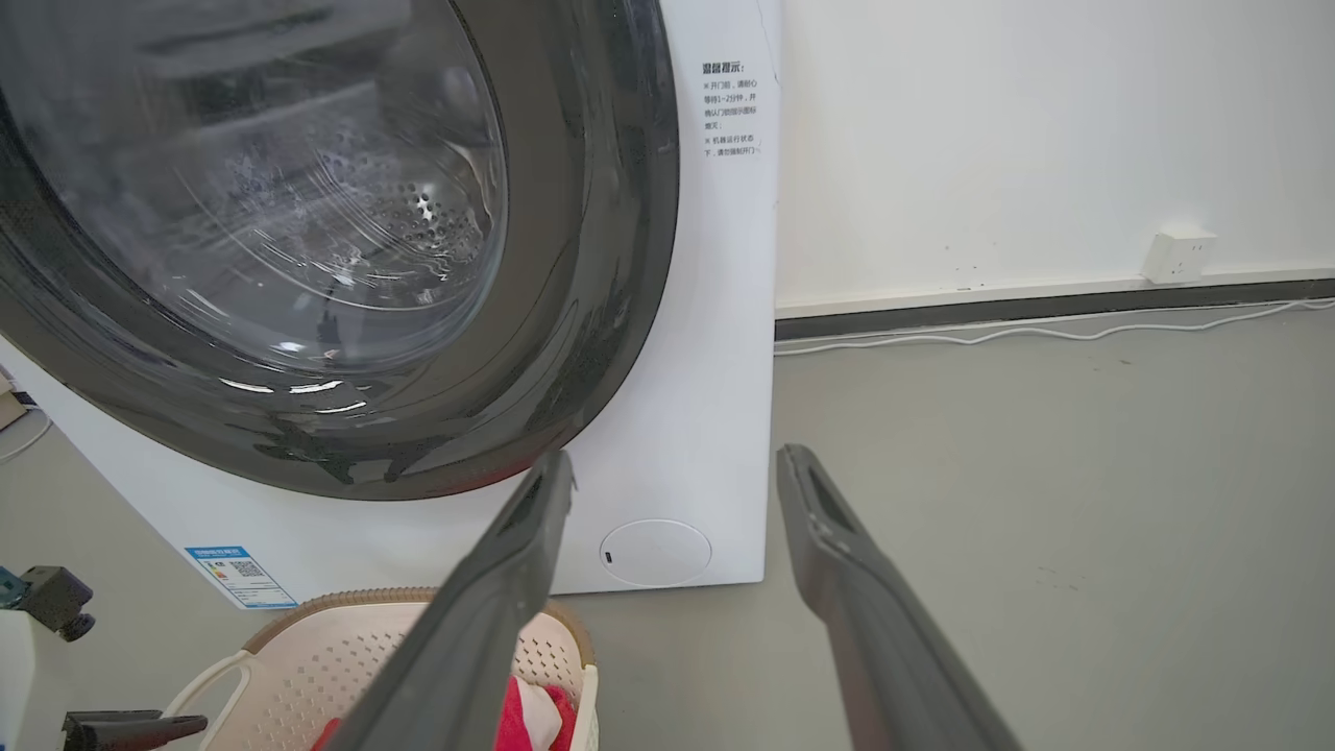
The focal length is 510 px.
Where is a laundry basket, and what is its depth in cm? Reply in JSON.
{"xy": [308, 663], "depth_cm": 45.1}
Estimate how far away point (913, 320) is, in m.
0.998
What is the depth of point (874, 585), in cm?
7.3
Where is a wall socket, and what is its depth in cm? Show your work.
Pixel: (1184, 246)
Endpoints: (1169, 283), (1189, 228)
Size in pixels = √((1189 − 1169)² + (283 − 228)²) = 59 px
Real size ≈ 10.1 cm
Distance from the camera = focal length × real size / size in pixels = 510 × 10.1 / 59 = 87.3 cm
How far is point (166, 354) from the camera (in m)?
0.358
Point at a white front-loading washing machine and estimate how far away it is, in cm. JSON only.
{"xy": [387, 217], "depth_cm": 34.4}
